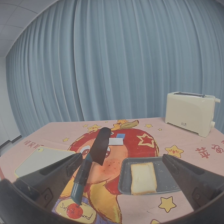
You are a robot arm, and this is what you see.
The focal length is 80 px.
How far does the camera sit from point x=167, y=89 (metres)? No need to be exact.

0.82 m

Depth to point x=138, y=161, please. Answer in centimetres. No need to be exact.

22 cm

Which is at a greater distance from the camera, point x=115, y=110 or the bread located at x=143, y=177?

point x=115, y=110

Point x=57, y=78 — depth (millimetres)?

1123 mm

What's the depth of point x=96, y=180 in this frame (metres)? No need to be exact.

0.19 m

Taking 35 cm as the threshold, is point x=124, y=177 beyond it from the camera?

no

